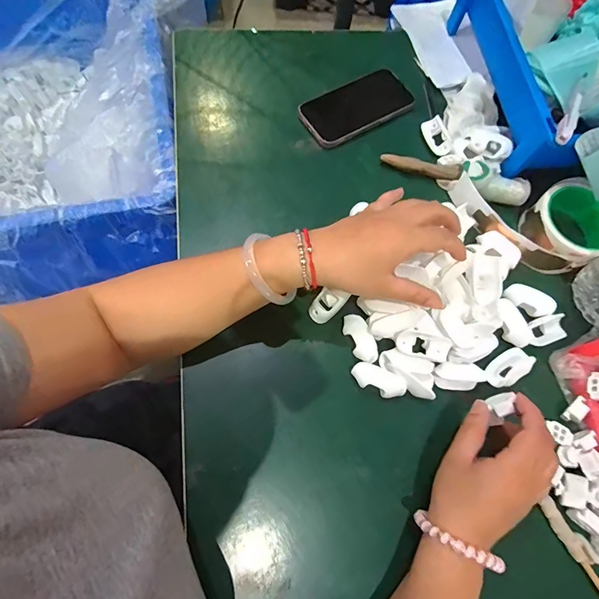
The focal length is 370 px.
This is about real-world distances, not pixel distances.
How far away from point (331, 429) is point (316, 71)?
0.456 m

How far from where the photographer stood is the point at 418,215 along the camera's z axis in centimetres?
31.7

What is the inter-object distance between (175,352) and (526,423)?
0.998ft

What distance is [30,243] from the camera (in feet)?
1.372

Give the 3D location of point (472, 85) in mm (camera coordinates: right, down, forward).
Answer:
(227, -281, 490)

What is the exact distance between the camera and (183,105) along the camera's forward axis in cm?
47.0

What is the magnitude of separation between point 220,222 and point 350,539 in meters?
0.342

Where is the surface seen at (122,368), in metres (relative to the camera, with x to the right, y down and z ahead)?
(-0.157, 0.062, 0.333)

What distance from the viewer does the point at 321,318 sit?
379mm

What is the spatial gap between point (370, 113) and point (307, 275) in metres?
0.290

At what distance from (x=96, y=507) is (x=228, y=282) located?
0.179m

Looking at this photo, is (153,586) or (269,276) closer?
(153,586)

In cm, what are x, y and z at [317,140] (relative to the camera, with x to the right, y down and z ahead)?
(2.2, -19.6, 46.2)

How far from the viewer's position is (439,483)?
31.0 centimetres

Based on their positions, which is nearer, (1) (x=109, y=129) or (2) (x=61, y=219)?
(2) (x=61, y=219)

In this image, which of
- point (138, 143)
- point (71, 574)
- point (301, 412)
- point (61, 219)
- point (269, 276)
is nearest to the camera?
point (71, 574)

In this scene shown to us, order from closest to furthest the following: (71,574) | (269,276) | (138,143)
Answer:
(71,574) → (269,276) → (138,143)

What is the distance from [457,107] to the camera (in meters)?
0.477

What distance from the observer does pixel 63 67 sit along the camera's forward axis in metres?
0.737

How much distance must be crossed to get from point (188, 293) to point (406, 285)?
0.620 ft

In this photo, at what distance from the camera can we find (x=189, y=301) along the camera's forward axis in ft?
1.059

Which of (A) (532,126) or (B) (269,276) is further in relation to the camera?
(A) (532,126)

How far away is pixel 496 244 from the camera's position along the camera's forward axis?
422mm
